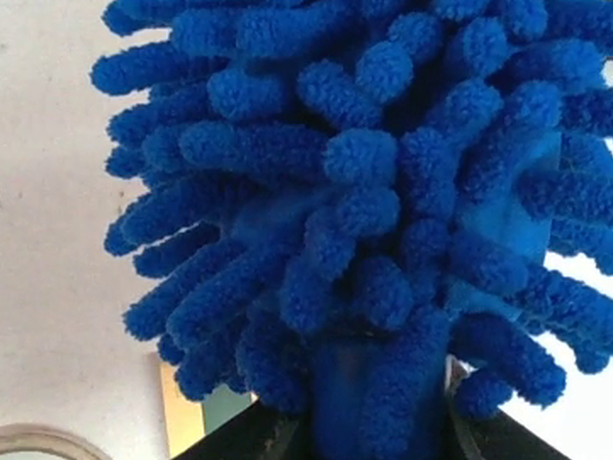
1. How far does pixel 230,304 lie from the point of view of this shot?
It's roughly 4.1 inches from the lens.
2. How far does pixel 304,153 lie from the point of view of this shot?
It's roughly 4.0 inches from the lens.
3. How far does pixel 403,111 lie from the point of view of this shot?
It's roughly 4.0 inches from the lens.
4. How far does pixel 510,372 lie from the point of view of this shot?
It's roughly 3.7 inches from the lens.
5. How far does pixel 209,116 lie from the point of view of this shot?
It's roughly 4.5 inches from the lens.
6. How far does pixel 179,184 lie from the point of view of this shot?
It's roughly 4.6 inches from the lens.
